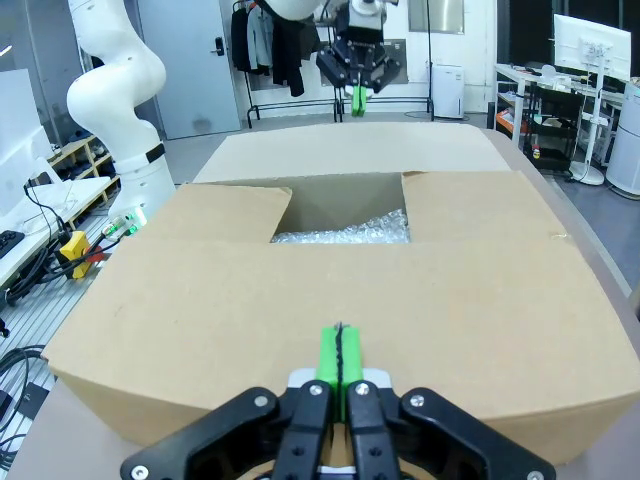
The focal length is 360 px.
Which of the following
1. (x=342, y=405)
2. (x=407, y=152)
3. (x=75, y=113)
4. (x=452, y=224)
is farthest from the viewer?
(x=75, y=113)

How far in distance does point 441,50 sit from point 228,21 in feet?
7.49

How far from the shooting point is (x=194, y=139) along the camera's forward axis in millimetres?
3754

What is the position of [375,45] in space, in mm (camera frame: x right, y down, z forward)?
(80, -295, 457)

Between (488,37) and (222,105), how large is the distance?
9.920ft

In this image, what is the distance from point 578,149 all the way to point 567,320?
3461 mm

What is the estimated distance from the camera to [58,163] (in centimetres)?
240.1

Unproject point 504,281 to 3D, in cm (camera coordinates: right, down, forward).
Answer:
(10.8, 1.9, 19.0)

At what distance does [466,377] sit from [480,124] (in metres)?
3.80

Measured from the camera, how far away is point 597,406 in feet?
0.40

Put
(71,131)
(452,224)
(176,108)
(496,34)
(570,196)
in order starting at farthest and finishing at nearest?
1. (176,108)
2. (496,34)
3. (71,131)
4. (570,196)
5. (452,224)

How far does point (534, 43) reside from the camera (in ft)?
9.95

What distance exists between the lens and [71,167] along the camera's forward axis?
8.410ft

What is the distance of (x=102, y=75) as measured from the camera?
1.631 feet

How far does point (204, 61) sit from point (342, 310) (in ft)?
12.86

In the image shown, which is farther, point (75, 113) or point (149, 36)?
point (149, 36)

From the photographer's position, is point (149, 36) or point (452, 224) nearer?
point (452, 224)

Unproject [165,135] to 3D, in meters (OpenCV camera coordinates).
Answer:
(-1.856, -1.366, 3.878)

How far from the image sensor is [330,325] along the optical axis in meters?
0.18

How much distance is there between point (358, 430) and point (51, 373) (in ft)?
2.00

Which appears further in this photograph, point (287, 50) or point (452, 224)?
point (287, 50)

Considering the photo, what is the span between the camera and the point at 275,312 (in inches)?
7.47

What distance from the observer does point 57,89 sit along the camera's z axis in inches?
95.46
